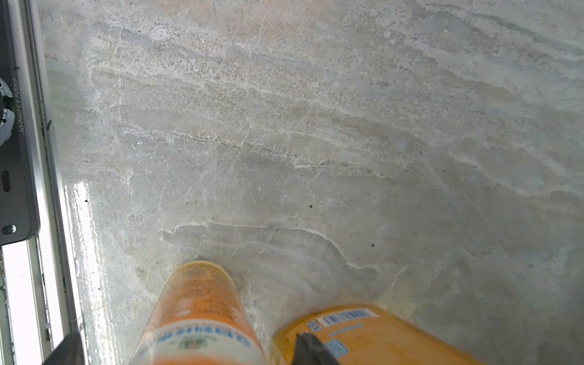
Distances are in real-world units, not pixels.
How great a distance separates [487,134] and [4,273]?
1.311 feet

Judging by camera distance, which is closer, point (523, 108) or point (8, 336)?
point (8, 336)

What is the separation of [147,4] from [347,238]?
0.797 feet

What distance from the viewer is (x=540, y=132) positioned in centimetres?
33.7

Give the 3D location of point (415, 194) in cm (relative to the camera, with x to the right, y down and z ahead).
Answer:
(9.1, 0.7, 30.7)

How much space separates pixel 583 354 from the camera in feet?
1.082

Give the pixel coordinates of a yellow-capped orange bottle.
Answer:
(197, 318)

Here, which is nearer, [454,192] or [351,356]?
[351,356]

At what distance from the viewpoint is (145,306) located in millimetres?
246

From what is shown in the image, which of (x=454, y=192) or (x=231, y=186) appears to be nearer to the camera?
(x=231, y=186)

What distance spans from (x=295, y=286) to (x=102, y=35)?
246mm

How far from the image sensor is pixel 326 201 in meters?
0.288

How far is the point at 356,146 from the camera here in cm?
29.7

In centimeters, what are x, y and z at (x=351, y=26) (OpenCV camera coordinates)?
(4.7, -12.4, 30.3)

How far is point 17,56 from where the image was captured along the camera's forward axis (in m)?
0.226

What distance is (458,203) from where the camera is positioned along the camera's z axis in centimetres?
31.5

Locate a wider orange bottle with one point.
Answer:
(416,360)

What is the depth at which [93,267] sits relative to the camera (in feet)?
0.779

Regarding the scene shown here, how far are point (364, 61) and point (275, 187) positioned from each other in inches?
4.88
